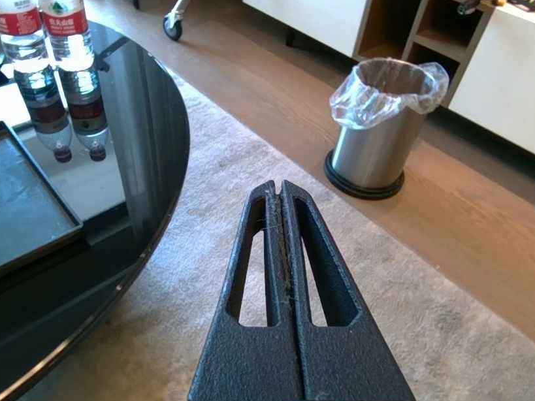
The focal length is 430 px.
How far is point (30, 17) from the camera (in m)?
0.63
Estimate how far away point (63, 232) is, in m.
0.43
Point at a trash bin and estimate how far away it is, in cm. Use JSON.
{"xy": [370, 116], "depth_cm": 94.7}
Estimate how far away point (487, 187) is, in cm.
124.1
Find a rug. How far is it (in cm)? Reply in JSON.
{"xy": [494, 390], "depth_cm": 85.0}
